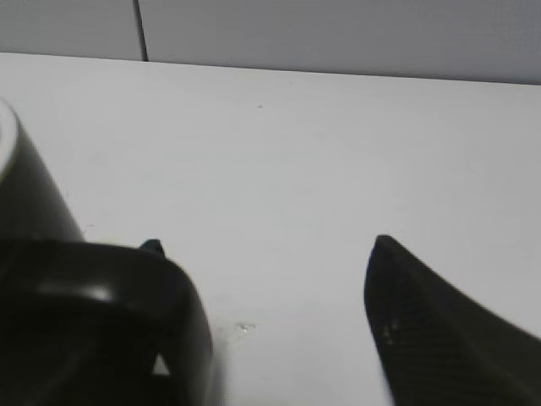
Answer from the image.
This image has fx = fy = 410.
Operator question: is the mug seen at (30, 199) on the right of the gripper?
Nope
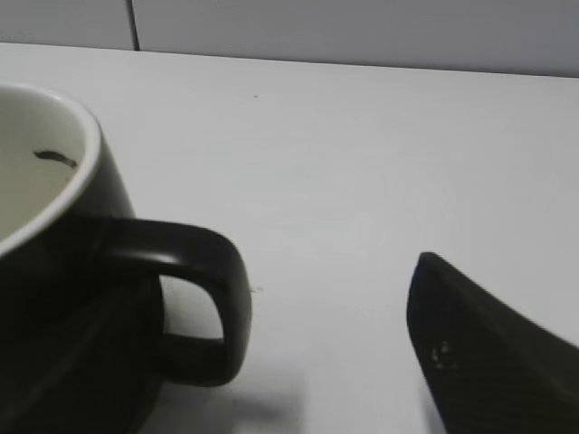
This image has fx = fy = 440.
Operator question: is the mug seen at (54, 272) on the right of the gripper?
Nope
